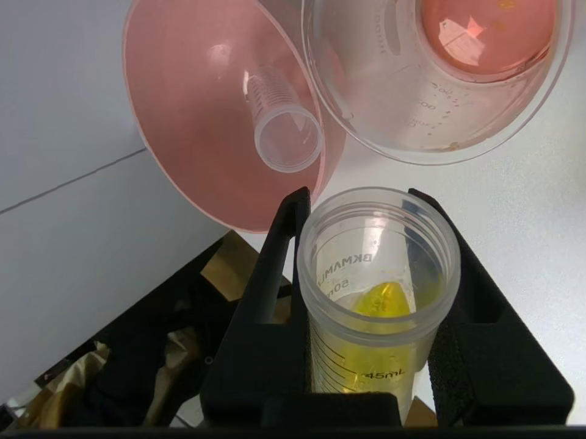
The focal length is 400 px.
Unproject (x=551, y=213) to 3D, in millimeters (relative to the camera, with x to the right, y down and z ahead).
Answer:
(150, -3, 215)

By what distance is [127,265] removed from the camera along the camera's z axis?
1.953ft

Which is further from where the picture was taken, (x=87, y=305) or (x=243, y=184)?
(x=87, y=305)

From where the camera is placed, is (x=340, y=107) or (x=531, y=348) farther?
(x=340, y=107)

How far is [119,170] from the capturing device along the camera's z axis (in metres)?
0.433

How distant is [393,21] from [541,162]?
0.113 metres

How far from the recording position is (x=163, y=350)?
103.9 cm

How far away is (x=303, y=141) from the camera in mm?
187

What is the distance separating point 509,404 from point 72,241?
1.554ft

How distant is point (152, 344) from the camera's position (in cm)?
100.4

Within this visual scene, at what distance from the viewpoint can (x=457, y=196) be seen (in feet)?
0.806

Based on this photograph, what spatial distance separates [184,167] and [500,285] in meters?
0.235

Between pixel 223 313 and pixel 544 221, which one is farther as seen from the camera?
pixel 223 313

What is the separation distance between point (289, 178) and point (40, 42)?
0.186m

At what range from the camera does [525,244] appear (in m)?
0.233

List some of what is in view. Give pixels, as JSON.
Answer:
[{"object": "empty clear tube", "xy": [281, 124]}]

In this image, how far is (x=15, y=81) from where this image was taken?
0.278m

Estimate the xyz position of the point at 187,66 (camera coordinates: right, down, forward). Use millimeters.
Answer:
(-69, -102, 268)
